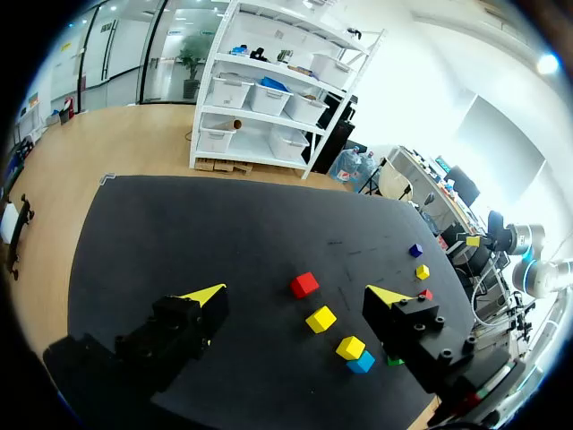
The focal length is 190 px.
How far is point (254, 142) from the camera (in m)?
1.658
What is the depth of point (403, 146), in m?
2.319
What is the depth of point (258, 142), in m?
1.686
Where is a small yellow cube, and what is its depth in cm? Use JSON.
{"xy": [423, 272], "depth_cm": 44.2}
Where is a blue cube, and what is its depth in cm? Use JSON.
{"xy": [359, 366], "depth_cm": 21.4}
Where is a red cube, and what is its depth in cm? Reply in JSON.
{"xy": [303, 284], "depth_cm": 28.0}
